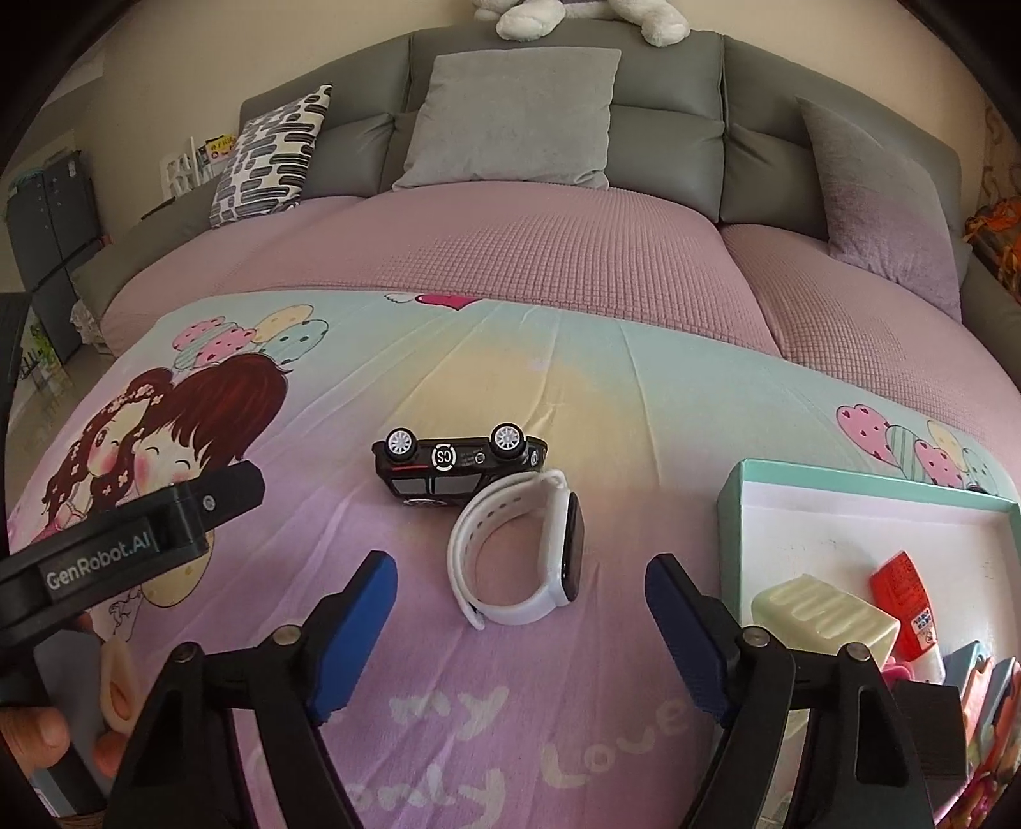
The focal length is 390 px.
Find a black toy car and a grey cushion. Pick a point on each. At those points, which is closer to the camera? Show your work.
Black toy car: pixel (460, 460), depth ~ 15.5 cm
Grey cushion: pixel (510, 115), depth ~ 51.5 cm
Depths: 15.5 < 51.5
Closer: black toy car
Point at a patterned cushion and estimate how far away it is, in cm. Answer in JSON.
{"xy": [268, 159], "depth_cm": 62.8}
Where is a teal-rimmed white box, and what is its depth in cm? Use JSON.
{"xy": [829, 476], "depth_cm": 13.7}
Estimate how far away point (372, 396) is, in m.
0.22
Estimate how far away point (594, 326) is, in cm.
26.3
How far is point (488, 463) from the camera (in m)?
0.15
